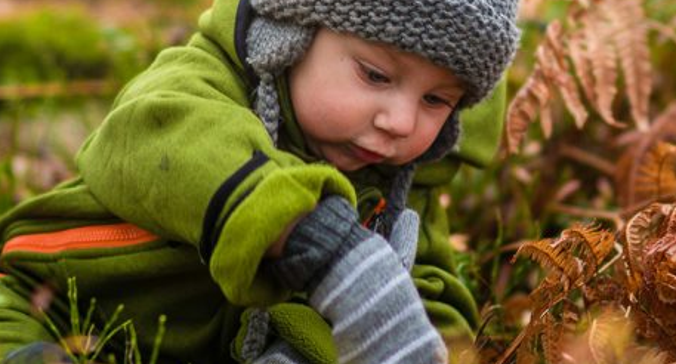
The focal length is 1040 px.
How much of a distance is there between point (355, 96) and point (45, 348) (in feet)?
2.62

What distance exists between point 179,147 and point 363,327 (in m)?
0.49

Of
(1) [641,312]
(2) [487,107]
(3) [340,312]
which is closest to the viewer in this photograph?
(3) [340,312]

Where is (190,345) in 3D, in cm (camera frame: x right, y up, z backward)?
(-33, -37, -236)

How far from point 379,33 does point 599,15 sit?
1414 millimetres

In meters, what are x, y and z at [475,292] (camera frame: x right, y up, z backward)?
(0.39, -0.31, -2.95)

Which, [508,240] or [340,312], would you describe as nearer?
[340,312]

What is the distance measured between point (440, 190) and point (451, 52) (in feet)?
2.53

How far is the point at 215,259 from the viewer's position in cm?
189

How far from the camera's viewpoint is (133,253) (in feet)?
7.46

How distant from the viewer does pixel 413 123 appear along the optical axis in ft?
7.27

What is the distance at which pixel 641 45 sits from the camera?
10.6ft

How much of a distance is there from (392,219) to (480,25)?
54cm

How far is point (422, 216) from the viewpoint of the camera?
270 centimetres

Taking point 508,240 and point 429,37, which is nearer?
point 429,37

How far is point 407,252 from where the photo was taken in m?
2.38

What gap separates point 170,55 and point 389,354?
926 millimetres

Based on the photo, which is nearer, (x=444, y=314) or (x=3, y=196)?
(x=444, y=314)

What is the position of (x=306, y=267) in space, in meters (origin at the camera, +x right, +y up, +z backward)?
(-0.06, -0.15, -1.89)

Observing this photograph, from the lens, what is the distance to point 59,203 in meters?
2.36

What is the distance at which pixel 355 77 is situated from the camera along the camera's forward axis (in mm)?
2189

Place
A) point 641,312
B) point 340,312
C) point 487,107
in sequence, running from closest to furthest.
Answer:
point 340,312 < point 641,312 < point 487,107

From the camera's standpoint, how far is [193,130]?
6.66ft
